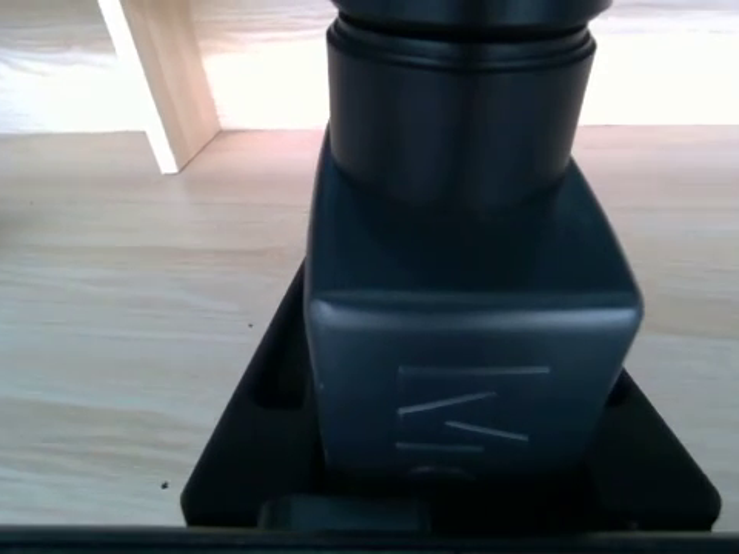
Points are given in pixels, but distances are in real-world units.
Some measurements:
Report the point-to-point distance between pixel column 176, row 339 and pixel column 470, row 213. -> 0.276 metres
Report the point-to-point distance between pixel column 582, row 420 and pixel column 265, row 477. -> 0.044 metres
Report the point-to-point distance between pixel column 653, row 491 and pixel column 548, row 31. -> 0.061 metres
